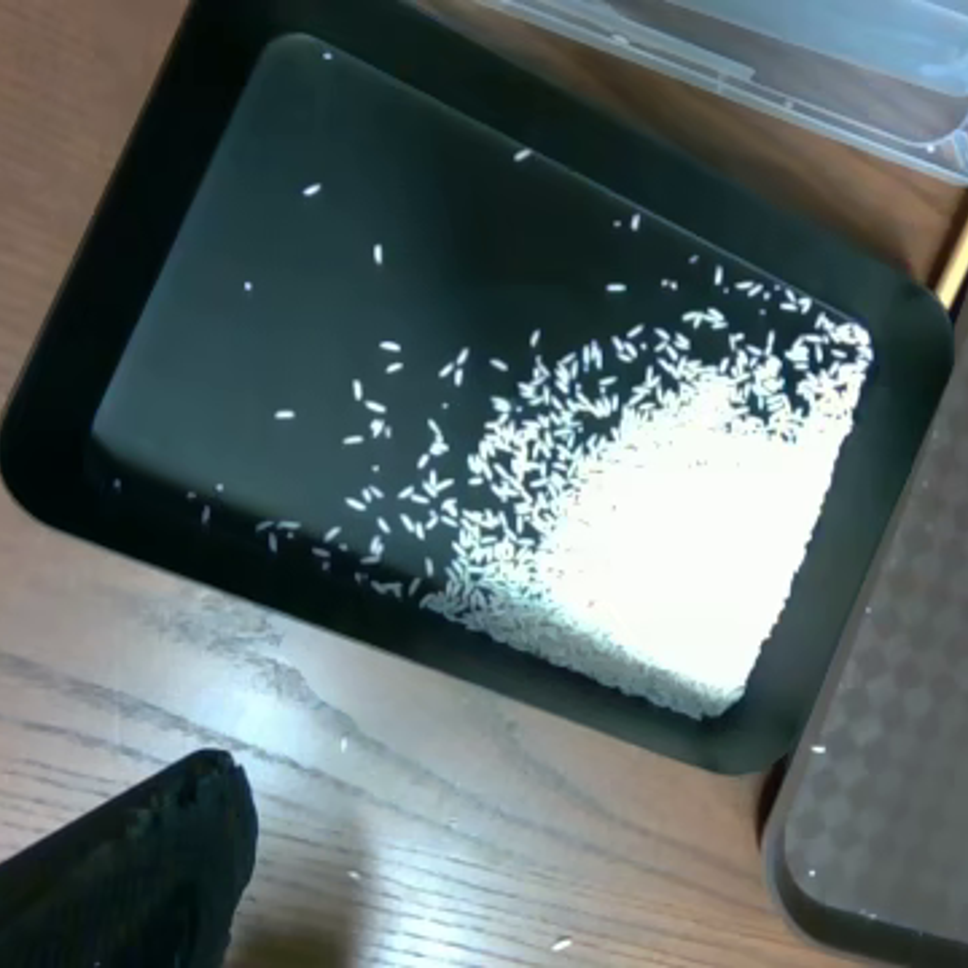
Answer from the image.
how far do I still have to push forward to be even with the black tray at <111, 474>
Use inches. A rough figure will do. 8 inches.
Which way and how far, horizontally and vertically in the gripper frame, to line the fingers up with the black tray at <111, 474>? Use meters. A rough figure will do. 0.17 meters left; 0.05 meters down.
